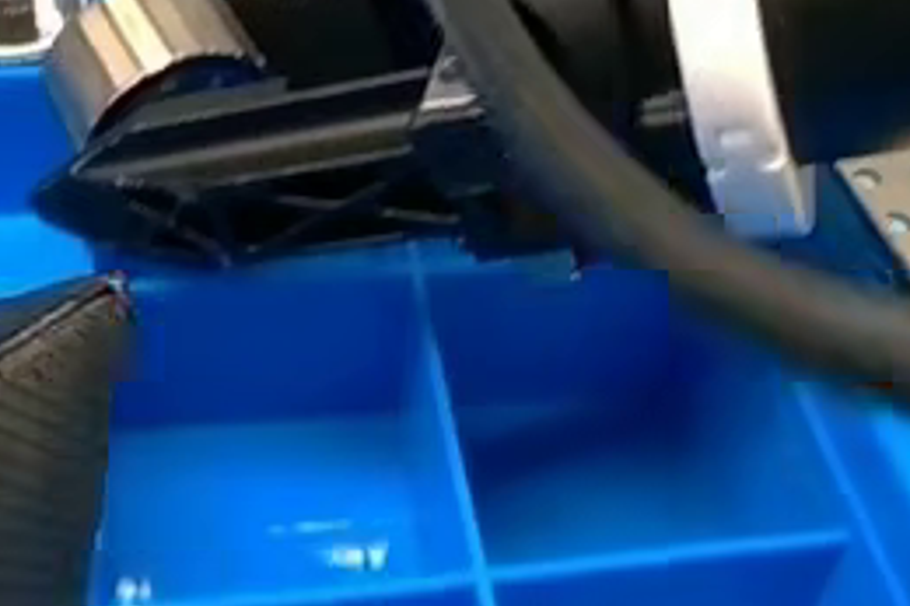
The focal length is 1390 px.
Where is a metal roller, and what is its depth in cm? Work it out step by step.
Position in the image: (152, 33)
Edges: (51, 85), (230, 14)
Apparent span = sqrt((230 - 51)^2 + (85 - 14)^2) = 193 px
True span ≈ 3.1 cm
Depth = focal length * true span / apparent span = 1390 * 3.1 / 193 = 22.3 cm
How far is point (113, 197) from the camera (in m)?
0.207
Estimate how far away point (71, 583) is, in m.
0.092
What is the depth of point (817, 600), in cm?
20.1
